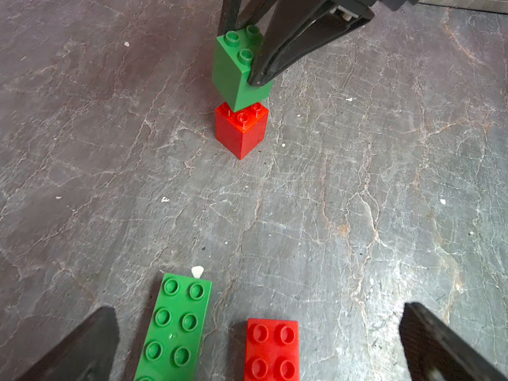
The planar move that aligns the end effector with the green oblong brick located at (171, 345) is 5.1 centimetres to the left and 8.0 centimetres down.
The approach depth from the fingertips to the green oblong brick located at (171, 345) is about 4.1 centimetres.
